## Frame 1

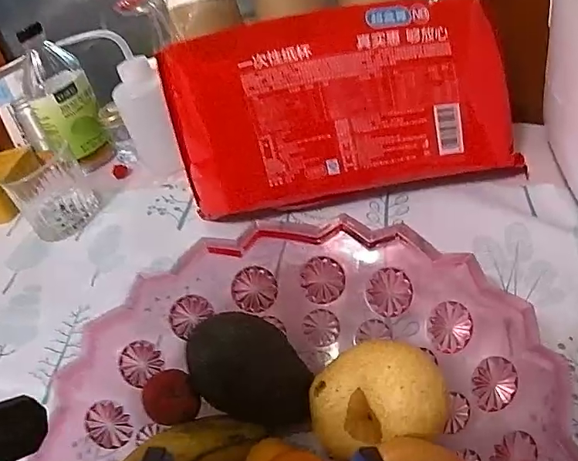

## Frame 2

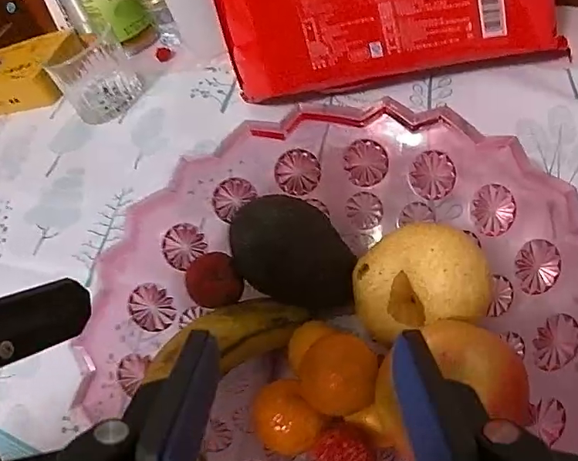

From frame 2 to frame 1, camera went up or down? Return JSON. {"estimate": "up"}
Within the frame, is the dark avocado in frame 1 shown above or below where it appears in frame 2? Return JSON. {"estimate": "below"}
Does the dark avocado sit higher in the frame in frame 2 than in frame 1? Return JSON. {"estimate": "yes"}
